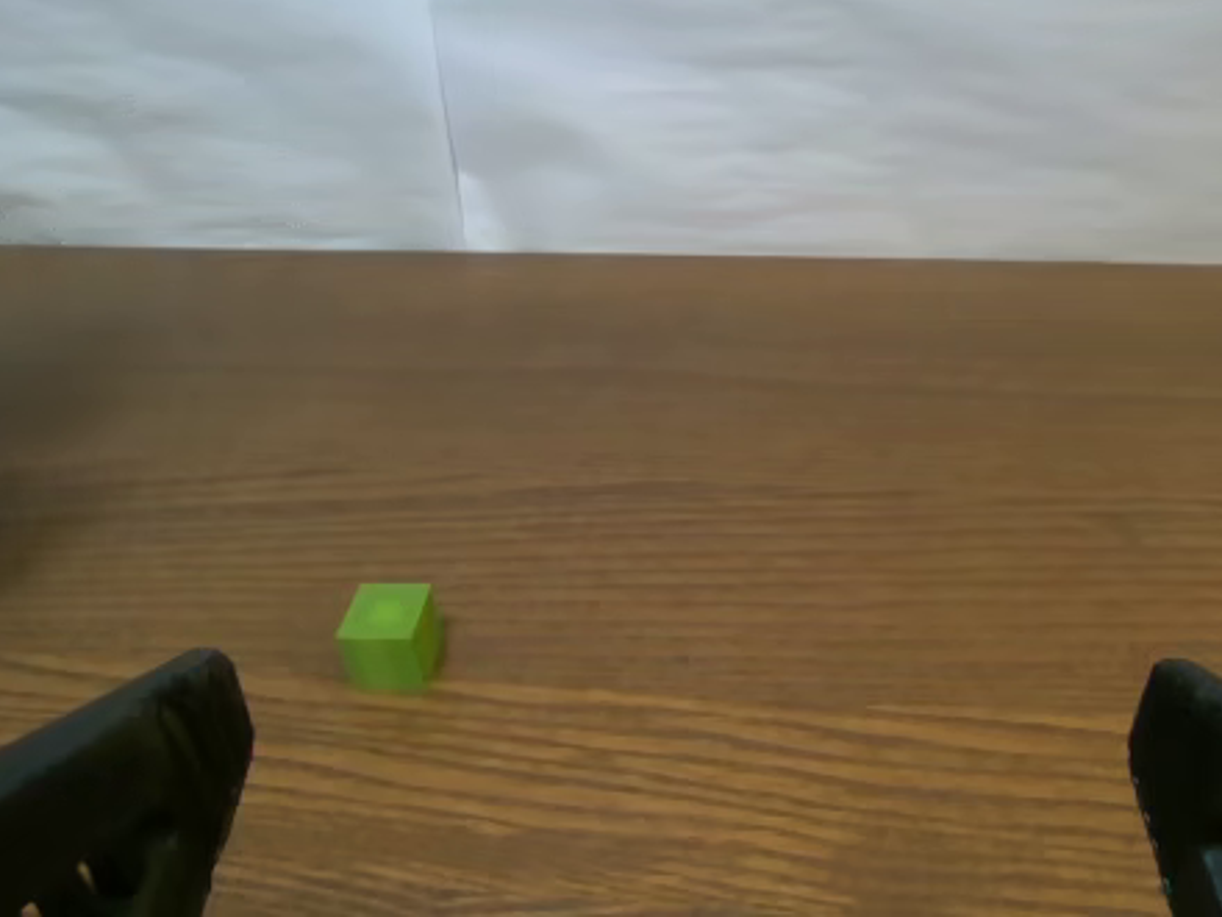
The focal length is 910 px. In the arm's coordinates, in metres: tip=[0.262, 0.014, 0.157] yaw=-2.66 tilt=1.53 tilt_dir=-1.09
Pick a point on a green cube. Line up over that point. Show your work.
Green cube: pixel (390, 634)
Where the gripper would land: below the image
Error right in the image ≈ -0.106 m
Error up in the image ≈ 0.155 m
Image right, in the arm's axes = (cos(yaw), sin(yaw)) = (cos(-2.66), sin(-2.66)) = (-0.886, -0.463)
Image up, in the arm's axes = (-sin(yaw), cos(yaw)) = (0.463, -0.886)
Move = error right × image right + error up × image up = -0.106 × (-0.886, -0.463) + 0.155 × (0.463, -0.886) = (0.166, -0.088) m
New position = tip + move = (0.262, 0.014) + (0.166, -0.088) = (0.428, -0.074) m
Length of the move = √(0.166² + (-0.088)²) = 0.188 m
Lined up already (within 0.02 m)? 0.188 ≥ 0.02, so no
